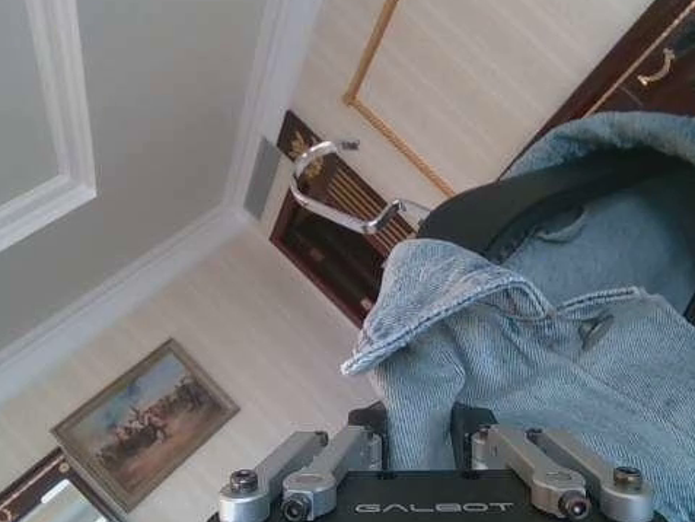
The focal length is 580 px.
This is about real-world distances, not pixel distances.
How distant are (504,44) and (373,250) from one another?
1944 millimetres

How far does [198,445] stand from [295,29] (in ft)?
7.515

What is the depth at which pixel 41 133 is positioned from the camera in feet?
8.027

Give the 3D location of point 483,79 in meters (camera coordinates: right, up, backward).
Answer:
(0.531, 0.706, -2.239)

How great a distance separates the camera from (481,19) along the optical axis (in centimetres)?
210.3

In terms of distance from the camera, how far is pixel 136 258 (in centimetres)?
364.0

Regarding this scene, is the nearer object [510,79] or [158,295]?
[510,79]

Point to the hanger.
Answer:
(531, 200)

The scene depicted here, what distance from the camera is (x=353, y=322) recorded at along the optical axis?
3.954 metres

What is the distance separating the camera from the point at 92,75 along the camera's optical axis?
225.0cm

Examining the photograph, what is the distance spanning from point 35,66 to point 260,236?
6.716ft

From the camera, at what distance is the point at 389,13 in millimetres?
2353

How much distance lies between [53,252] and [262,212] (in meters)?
1.386

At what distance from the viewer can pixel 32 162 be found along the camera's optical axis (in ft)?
8.301

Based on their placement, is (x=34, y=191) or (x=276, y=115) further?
(x=276, y=115)

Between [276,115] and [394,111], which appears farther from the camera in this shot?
[276,115]

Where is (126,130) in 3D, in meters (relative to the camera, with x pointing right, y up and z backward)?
(-0.979, 0.577, -2.646)

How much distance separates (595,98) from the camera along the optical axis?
1.929 meters
